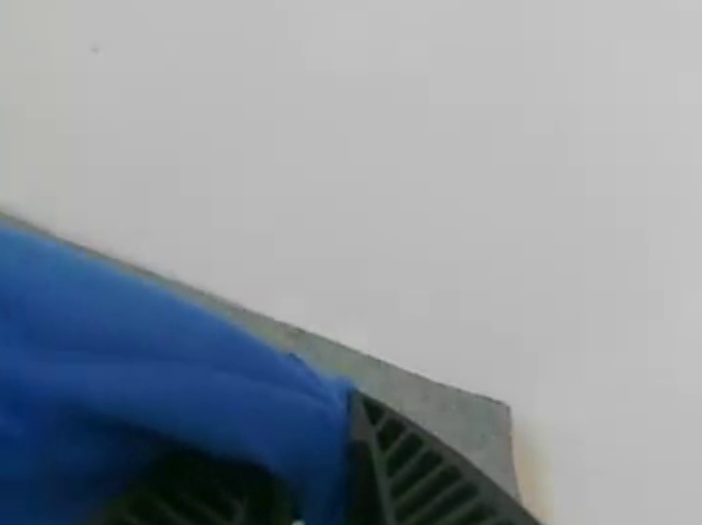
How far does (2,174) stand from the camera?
51.8 cm

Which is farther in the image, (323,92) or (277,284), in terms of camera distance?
(277,284)

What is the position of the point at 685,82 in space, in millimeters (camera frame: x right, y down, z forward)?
(181, -97, 469)

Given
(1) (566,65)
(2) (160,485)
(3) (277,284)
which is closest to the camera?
(2) (160,485)

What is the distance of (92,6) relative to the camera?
1.490 feet

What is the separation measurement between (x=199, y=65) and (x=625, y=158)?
0.806ft

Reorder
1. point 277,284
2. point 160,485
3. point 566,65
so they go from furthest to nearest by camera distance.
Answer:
point 277,284, point 566,65, point 160,485

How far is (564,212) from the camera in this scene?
0.530m

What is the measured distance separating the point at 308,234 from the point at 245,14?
0.477 feet

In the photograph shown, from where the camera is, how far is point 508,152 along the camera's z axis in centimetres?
50.3

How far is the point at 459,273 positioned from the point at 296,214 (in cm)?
11.3

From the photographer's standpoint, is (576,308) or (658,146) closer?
(658,146)

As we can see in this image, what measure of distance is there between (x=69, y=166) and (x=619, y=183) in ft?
1.057

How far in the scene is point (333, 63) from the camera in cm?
47.1

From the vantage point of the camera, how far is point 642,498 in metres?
0.587

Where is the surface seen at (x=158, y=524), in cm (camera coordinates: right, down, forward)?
(-2.2, 3.0, 10.2)

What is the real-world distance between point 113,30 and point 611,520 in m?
0.449

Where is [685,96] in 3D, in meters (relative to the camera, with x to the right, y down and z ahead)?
(0.183, -0.091, 0.474)

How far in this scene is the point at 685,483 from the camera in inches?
22.21

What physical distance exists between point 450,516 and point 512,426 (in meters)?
0.592

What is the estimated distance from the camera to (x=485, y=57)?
1.526 feet

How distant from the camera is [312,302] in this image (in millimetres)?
584
